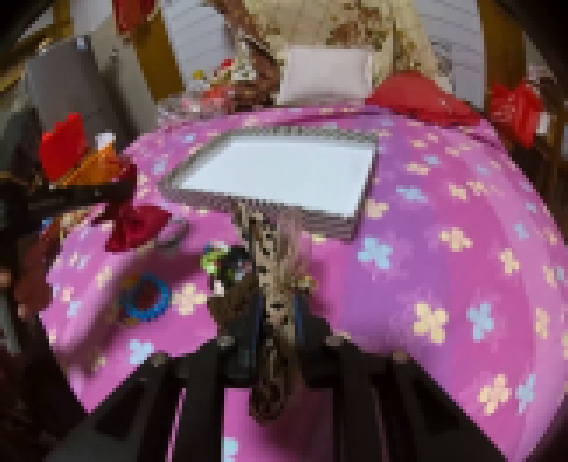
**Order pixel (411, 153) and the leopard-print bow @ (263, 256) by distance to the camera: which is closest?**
The leopard-print bow @ (263, 256), by the look of it.

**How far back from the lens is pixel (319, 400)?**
Depth: 12.7 cm.

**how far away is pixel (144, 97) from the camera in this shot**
117.0 cm from the camera.

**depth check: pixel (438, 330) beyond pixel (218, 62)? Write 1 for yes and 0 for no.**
0

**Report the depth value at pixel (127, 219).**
About 17.0 cm from the camera.

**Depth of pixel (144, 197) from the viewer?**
40.0 cm, roughly.

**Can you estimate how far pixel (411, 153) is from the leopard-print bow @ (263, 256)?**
Approximately 36.2 cm.

